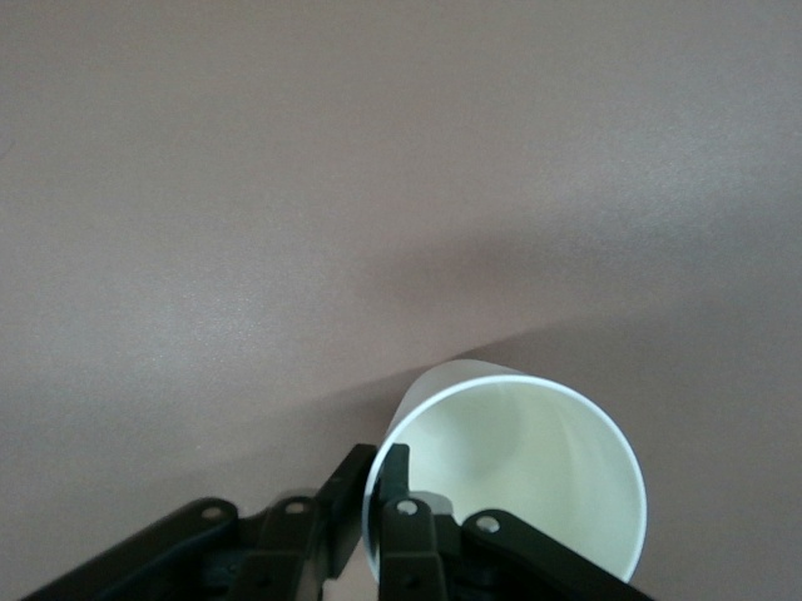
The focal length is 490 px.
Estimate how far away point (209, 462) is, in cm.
22.3
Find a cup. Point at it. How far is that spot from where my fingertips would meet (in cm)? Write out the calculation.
Where the fingertips would meet: at (374, 489), depth ~ 16.4 cm
Cup: at (505, 438), depth ~ 21.6 cm
Forward = object depth - fingertip depth = 21.6 - 16.4 = 5.2 cm
Right of the fingertips ~ 5.5 cm
Down from the fingertips ~ -0.3 cm
Total distance = sqrt(forward**2 + right**2 + down**2) = sqrt(5.2**2 + 5.5**2 + (-0.3)**2) = 7.6 cm
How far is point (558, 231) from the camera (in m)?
0.222
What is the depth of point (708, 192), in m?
0.222
